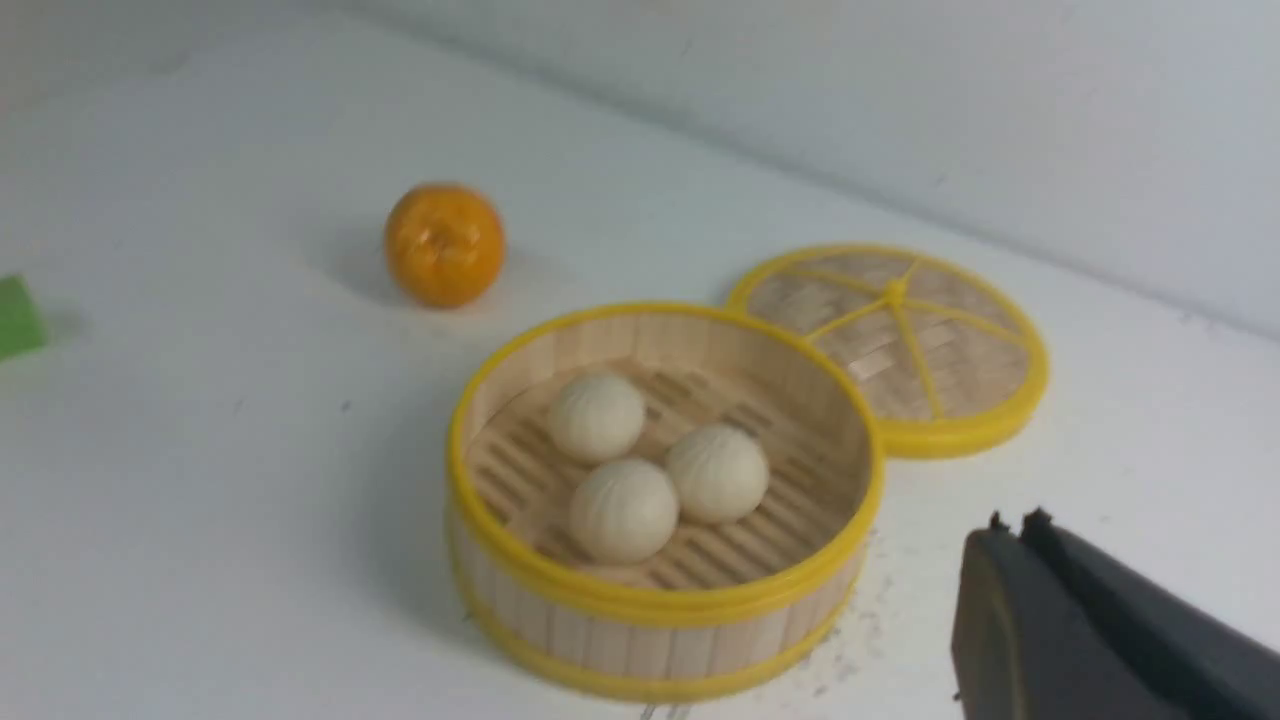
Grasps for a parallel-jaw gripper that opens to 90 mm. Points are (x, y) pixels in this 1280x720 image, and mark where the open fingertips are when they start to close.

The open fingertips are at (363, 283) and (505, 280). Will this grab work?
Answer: No

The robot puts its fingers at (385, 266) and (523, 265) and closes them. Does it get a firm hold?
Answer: No

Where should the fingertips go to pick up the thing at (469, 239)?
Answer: [[376, 235], [510, 234]]

